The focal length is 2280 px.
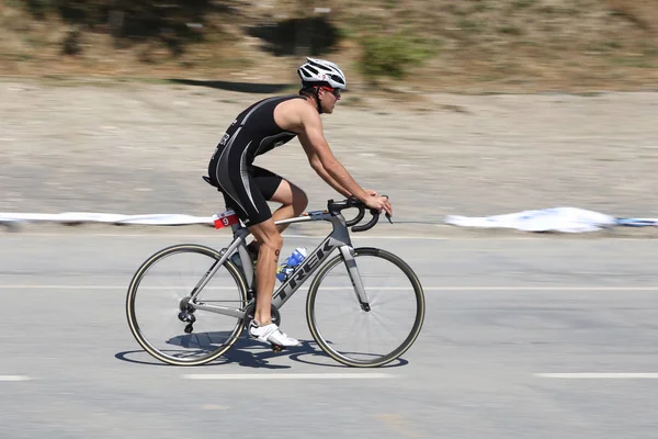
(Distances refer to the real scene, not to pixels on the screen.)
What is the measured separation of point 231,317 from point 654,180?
18650mm

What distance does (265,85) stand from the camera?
45719 millimetres

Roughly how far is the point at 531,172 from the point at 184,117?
25.6 ft

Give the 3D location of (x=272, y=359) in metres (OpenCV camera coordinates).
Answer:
(-0.35, 0.87, 14.20)

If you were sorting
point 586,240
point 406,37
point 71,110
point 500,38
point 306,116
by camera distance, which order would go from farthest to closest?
1. point 500,38
2. point 406,37
3. point 71,110
4. point 586,240
5. point 306,116

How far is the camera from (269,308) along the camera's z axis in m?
13.6

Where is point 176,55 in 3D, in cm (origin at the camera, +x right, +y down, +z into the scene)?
(-344, -369, 5122)

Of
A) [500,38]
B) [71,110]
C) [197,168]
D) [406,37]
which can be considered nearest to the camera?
[197,168]

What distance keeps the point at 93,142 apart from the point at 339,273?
20.3 m

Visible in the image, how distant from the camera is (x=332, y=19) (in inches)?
2199

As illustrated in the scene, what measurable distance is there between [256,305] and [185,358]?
0.57 metres

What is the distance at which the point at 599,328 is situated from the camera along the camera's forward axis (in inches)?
642

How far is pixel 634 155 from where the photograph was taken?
35.1 m

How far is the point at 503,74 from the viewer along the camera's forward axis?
167 feet

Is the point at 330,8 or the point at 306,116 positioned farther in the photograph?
the point at 330,8

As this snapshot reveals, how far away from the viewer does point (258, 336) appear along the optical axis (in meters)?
13.6

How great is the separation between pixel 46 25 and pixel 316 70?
39659mm

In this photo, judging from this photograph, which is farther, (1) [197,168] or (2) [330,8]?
(2) [330,8]

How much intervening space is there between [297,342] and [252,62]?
37363 millimetres

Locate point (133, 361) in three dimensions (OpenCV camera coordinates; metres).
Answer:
(-1.20, 0.87, 13.91)

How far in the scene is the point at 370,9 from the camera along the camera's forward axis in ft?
189

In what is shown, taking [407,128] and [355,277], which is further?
[407,128]

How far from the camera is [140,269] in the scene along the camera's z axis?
13.6 m
